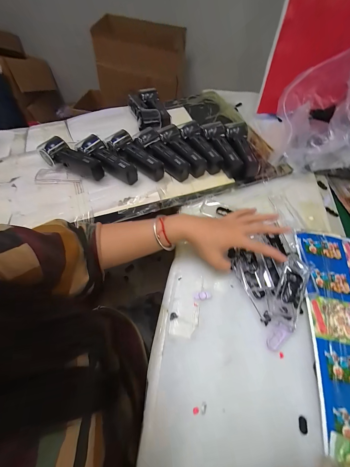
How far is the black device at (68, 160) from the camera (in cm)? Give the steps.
Edge pixels: (42, 143), (101, 179)
True size ≈ 15.4 cm
Size in the image = sqrt((101 - 42)^2 + (179 - 143)^2) = 69 px
Focal length ≈ 210 px
Distance from the camera = focal length * true size / size in the image = 210 * 15.4 / 69 = 46.9 cm
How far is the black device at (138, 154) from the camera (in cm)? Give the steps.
Edge pixels: (112, 135), (162, 178)
True size ≈ 15.3 cm
Size in the image = sqrt((162 - 112)^2 + (178 - 135)^2) = 66 px
Distance from the camera = focal length * true size / size in the image = 210 * 15.3 / 66 = 48.7 cm
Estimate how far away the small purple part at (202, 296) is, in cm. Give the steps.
Edge pixels: (194, 298), (210, 294)
True size ≈ 2.9 cm
Size in the image = sqrt((210 - 194)^2 + (298 - 294)^2) = 16 px
Distance from the camera = focal length * true size / size in the image = 210 * 2.9 / 16 = 38.1 cm
